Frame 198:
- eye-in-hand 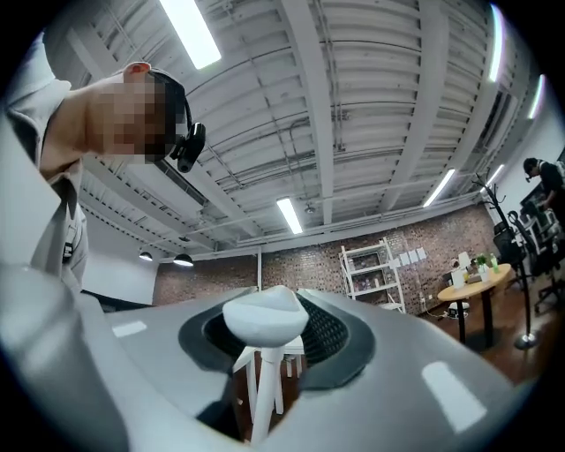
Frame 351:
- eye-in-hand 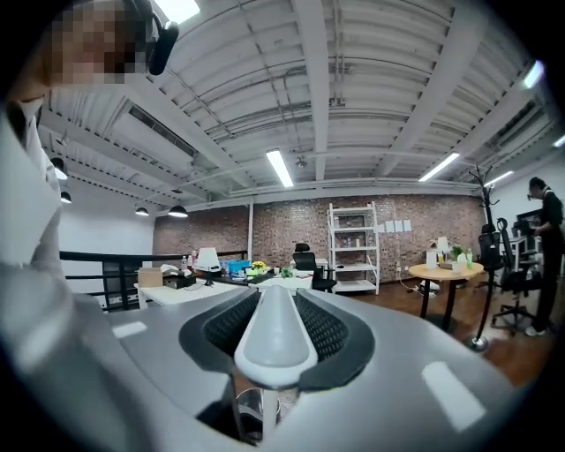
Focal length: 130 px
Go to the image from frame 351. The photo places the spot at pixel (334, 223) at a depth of 2.8 meters.
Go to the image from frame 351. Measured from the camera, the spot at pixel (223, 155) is 2.4 meters away.
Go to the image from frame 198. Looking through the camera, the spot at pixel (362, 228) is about 3.3 meters away.
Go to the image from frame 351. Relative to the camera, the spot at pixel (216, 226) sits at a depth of 4.3 meters.
